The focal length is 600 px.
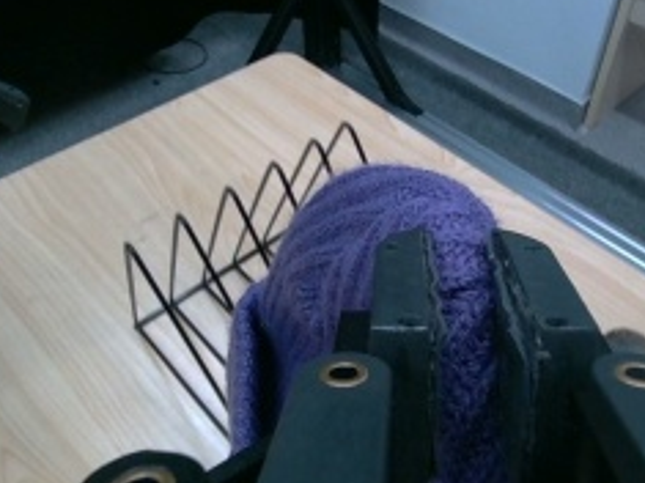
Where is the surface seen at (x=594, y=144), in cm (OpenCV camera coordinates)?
(72.4, -26.0, 150.5)

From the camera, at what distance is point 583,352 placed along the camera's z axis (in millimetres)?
73

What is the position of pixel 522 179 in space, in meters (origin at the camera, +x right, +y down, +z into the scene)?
(0.499, -0.154, 1.431)

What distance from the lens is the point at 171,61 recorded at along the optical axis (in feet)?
6.212

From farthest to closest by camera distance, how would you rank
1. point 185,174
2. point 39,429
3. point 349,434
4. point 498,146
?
point 498,146 → point 185,174 → point 39,429 → point 349,434

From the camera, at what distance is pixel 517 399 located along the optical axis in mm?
80

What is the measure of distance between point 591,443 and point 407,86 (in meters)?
1.743

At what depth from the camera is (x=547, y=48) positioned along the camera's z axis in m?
1.514

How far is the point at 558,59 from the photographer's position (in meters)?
1.501

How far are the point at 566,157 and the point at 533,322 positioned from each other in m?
1.543

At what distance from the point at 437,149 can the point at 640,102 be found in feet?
4.255

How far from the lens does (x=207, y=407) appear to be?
0.453m

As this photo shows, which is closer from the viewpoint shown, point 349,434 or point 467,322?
point 349,434

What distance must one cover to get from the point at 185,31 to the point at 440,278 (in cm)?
188.0

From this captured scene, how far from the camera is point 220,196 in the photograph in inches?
23.82

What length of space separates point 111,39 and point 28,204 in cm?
121.4

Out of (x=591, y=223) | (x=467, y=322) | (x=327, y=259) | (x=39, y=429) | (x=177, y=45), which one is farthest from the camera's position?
(x=177, y=45)

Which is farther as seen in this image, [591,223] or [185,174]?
[591,223]

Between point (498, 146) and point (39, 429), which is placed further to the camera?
point (498, 146)

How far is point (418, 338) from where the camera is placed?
77 millimetres

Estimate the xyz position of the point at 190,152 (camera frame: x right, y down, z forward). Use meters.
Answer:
(-0.135, -0.094, 0.652)

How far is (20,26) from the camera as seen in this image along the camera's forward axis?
1.507 m

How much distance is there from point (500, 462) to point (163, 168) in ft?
1.935
